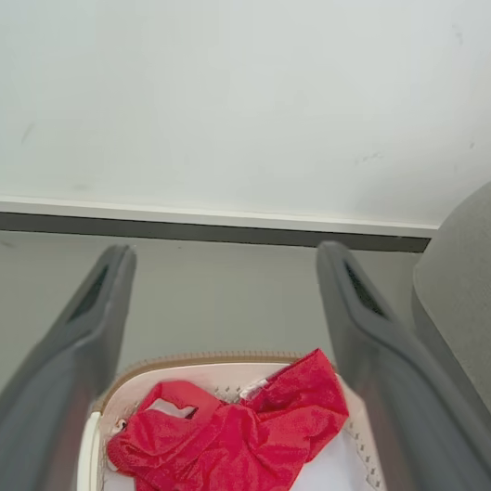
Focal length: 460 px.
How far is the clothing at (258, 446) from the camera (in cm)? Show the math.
True size ≈ 22.6 cm
Endpoints: (126, 474), (339, 430)
Apparent size = √((339 - 126)² + (474 - 430)²) = 217 px
Depth = focal length · true size / apparent size = 460 · 22.6 / 217 = 47.9 cm
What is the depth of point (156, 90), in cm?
68.3
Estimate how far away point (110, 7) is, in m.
0.606
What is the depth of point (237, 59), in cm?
67.1
